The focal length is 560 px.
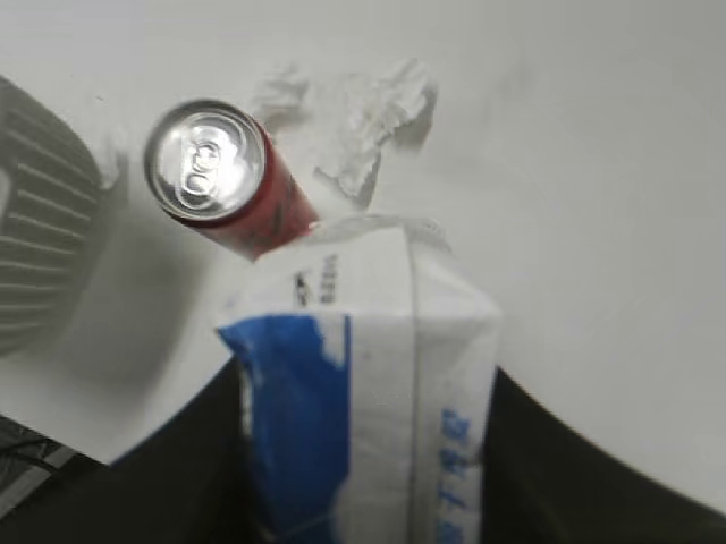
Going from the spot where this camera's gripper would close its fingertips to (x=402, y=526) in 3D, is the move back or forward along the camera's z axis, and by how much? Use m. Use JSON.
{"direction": "back", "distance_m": 0.040}

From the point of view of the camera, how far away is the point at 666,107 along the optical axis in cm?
37.0

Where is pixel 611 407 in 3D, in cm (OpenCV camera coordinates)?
(14.9, 9.4, 33.9)

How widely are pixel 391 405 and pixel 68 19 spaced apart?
45.8cm

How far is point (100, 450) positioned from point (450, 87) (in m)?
0.34

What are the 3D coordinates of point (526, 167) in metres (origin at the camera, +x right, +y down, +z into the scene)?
(0.107, -0.056, 0.371)

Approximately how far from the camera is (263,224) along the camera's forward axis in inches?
10.31

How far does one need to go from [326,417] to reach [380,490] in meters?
0.01

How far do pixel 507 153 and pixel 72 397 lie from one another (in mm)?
331

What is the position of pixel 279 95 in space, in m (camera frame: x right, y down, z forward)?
(-0.061, -0.110, 0.394)

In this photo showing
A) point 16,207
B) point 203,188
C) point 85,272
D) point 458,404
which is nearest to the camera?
point 458,404

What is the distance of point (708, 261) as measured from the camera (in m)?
0.35

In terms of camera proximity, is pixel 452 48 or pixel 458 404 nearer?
pixel 458 404

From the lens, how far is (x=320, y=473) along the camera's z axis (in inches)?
3.07

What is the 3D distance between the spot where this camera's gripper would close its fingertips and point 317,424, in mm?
45

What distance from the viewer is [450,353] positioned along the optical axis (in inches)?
3.06

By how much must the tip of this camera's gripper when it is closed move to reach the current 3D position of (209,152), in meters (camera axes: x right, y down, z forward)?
(-0.067, -0.068, 0.121)

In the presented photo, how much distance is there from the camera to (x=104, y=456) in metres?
0.36

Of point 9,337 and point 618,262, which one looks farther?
point 618,262

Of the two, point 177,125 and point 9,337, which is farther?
point 9,337

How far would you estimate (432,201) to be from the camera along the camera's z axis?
1.222 ft

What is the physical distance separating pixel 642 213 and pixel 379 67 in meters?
0.20

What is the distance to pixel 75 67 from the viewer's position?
415 mm

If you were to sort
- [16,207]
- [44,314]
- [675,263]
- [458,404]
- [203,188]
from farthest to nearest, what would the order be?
[675,263], [44,314], [16,207], [203,188], [458,404]

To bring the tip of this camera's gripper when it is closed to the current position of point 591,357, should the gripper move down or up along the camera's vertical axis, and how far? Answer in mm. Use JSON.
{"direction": "down", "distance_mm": 40}

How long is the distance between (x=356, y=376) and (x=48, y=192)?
0.28m

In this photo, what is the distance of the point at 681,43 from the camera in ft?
1.24
